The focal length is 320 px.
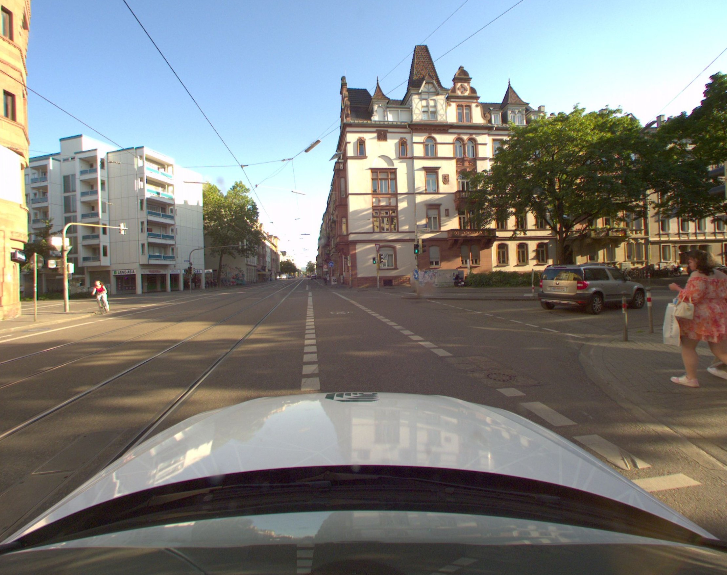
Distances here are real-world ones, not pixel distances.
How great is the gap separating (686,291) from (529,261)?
35.6 m

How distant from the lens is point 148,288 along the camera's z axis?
44.8 meters

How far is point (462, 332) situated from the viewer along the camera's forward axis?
26.6ft

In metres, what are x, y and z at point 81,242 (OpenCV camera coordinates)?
(-35.94, -5.62, 38.59)

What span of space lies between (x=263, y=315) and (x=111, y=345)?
5.53m

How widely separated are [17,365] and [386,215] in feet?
101

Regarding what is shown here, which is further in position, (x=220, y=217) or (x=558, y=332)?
(x=220, y=217)

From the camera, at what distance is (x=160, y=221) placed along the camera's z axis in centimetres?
4027

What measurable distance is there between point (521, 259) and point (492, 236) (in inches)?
206

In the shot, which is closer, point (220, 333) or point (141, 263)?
point (220, 333)

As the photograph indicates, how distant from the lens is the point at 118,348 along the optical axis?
717cm

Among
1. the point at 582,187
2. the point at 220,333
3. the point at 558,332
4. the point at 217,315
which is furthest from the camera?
the point at 582,187

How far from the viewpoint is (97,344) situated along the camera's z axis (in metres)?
7.77

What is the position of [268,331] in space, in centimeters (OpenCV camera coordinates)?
(-264, 119, 874)

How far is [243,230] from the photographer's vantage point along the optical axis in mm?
56876

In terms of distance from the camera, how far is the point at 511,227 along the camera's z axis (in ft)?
118

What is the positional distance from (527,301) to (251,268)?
66215 mm

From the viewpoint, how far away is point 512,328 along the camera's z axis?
8576mm

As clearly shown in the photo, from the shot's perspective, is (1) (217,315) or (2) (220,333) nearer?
(2) (220,333)

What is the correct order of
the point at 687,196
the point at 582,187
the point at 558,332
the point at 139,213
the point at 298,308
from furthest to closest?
the point at 139,213 > the point at 687,196 > the point at 582,187 > the point at 298,308 > the point at 558,332

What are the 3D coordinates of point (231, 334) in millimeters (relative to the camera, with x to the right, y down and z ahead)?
(-3580, 1246, 8500)

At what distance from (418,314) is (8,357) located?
10644mm

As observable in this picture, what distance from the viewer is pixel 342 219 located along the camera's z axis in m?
34.5
